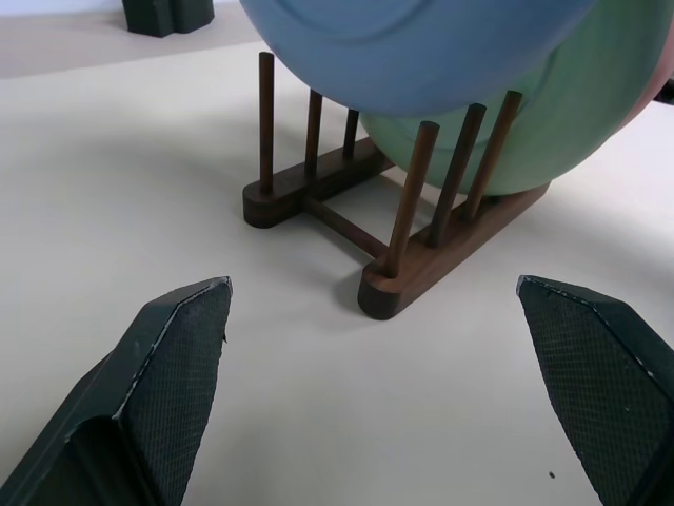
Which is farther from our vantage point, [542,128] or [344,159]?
[344,159]

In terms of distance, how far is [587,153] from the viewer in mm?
214

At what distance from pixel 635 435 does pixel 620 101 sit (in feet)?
0.589

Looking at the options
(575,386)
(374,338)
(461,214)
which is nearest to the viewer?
(575,386)

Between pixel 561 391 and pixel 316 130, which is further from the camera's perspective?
pixel 316 130

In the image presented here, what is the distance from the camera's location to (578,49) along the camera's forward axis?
180 millimetres

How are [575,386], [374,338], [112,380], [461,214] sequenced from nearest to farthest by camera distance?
[112,380], [575,386], [374,338], [461,214]

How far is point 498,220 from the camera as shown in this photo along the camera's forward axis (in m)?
0.264

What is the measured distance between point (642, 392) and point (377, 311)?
0.468 ft

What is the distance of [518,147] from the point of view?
0.221 meters

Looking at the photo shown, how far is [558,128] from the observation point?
0.206 m

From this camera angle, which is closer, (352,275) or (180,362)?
(180,362)

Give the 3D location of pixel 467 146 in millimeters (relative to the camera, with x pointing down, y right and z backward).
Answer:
(-49, 59, -188)

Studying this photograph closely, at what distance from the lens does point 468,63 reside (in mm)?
147

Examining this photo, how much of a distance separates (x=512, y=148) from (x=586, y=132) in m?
0.035

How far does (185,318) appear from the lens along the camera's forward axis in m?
0.075

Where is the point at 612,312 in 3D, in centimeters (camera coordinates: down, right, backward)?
(1.0, 4.8, -7.2)

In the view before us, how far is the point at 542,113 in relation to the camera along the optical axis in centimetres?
20.4

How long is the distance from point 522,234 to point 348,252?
0.124 metres

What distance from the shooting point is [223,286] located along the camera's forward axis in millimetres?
97

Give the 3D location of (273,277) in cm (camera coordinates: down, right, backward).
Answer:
(1.2, -3.3, -21.5)

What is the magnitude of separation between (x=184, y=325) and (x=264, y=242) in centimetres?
16.3

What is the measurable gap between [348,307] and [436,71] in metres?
0.113
